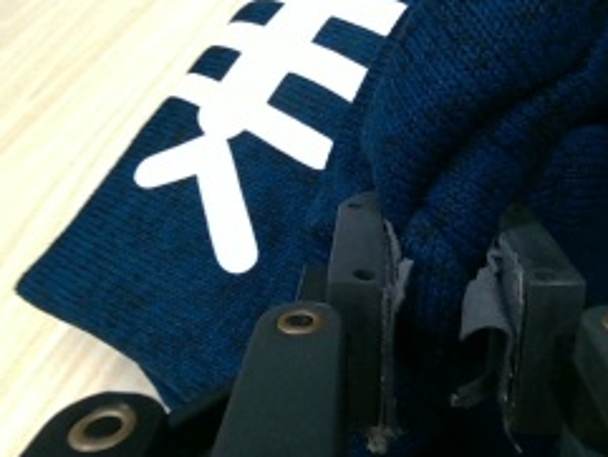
The real-world distance between the spot at (596, 379) and the spot at (417, 377) is approximately 1.3in.
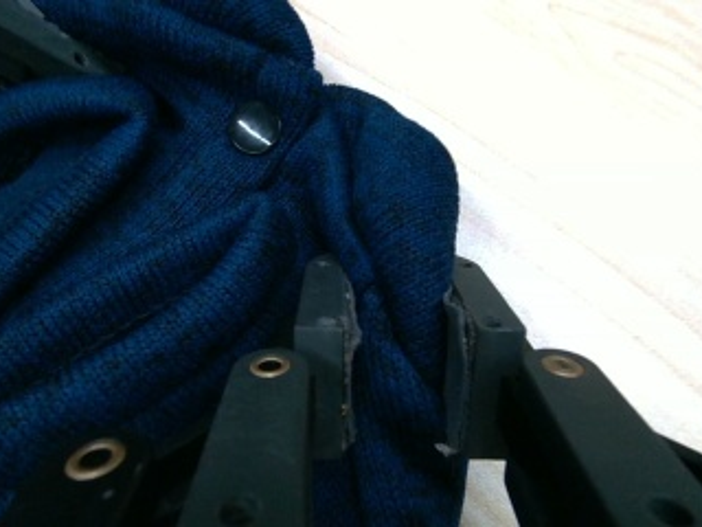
The real-world distance between the spot at (499, 80) and the spot at (538, 211) is approximately 1.7in.
